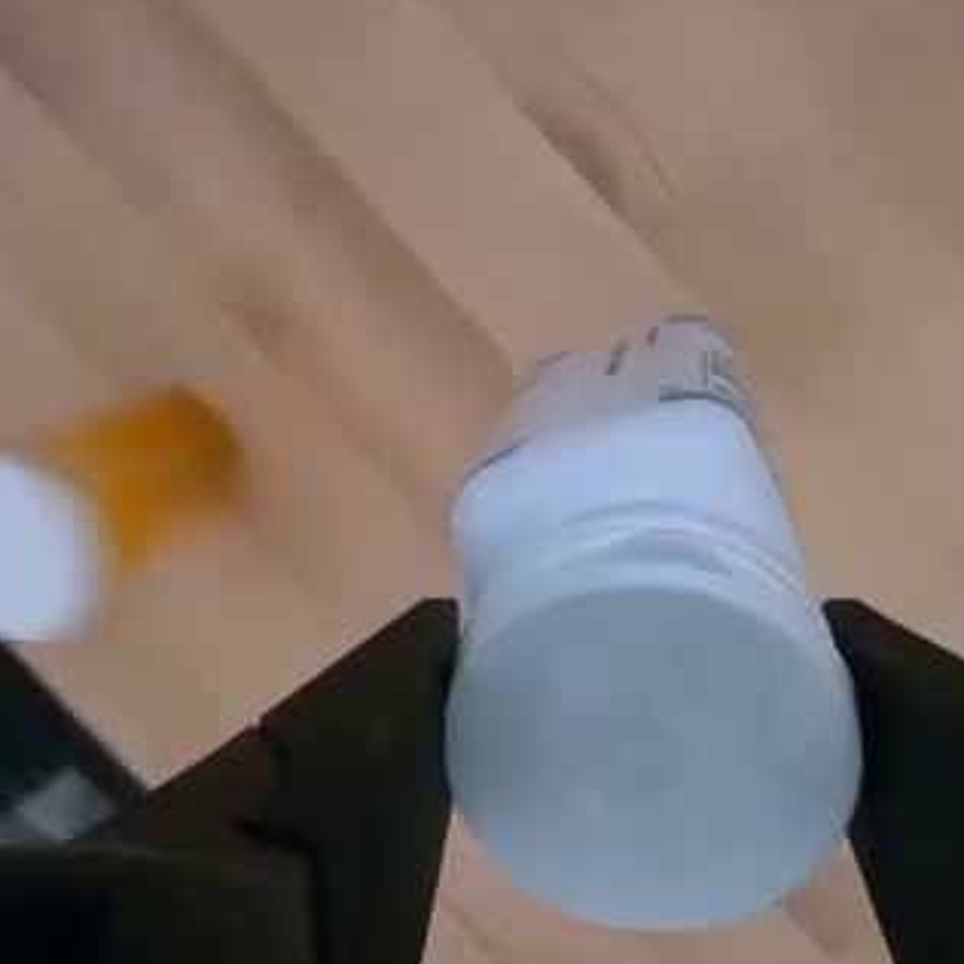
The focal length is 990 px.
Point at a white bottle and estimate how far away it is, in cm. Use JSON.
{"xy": [654, 724], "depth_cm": 8.6}
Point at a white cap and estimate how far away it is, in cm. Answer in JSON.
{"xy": [7, 553], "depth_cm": 21.7}
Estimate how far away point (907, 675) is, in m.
0.085
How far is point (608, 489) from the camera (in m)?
0.098
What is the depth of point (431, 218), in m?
0.235
